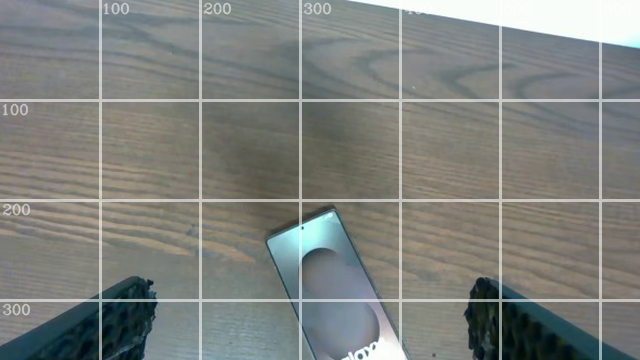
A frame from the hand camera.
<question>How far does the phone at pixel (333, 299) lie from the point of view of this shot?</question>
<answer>Approximately 0.329 m.</answer>
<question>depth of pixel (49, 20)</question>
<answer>Approximately 0.404 m.</answer>
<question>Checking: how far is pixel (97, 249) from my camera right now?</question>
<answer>Approximately 0.325 m.</answer>
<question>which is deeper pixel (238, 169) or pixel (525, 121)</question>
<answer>Pixel (525, 121).</answer>
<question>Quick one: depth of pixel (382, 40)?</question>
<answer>Approximately 0.455 m.</answer>
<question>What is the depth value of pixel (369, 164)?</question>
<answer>Approximately 0.391 m.</answer>
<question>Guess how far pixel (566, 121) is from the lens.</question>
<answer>Approximately 0.446 m.</answer>
